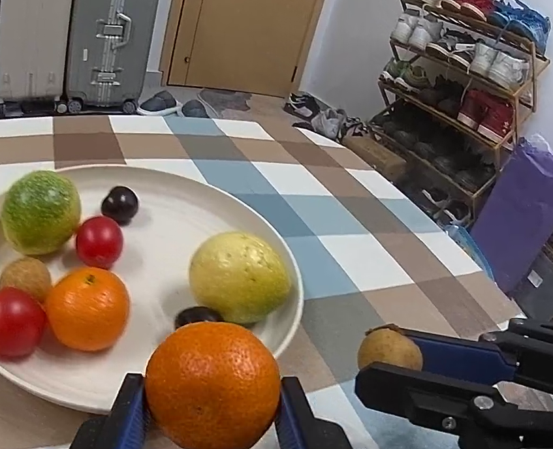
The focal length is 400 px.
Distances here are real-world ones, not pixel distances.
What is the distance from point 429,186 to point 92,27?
1641 mm

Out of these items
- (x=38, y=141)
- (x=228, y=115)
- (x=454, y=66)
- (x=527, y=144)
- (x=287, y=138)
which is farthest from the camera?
(x=228, y=115)

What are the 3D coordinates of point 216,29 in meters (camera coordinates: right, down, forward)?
(-0.316, -1.190, 2.213)

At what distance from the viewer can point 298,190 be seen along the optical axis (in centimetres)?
44.3

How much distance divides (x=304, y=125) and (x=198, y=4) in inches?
37.15

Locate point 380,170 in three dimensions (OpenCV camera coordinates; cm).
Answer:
(45.9, -24.5, 171.4)

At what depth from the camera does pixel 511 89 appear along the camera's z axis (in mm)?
1366

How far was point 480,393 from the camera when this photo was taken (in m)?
0.123

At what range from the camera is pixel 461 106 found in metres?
1.607

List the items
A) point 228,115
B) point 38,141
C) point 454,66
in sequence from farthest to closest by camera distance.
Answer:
1. point 228,115
2. point 454,66
3. point 38,141

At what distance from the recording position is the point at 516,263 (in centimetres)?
143.0

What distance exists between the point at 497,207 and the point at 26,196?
1.654m

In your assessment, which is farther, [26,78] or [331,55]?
[331,55]

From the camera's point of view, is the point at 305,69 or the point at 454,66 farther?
the point at 305,69

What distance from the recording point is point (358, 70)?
7.692 ft

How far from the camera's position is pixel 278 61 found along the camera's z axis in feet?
8.281

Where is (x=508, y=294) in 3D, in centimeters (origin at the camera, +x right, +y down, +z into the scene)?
(100.0, 25.5, 149.1)

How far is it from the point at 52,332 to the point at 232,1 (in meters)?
2.412

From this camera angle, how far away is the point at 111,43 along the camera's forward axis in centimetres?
152.8

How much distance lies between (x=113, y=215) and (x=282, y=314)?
144mm

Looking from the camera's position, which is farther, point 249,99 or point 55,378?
point 249,99

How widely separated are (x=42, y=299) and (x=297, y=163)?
0.374 meters

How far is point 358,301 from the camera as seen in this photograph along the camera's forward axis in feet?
1.024
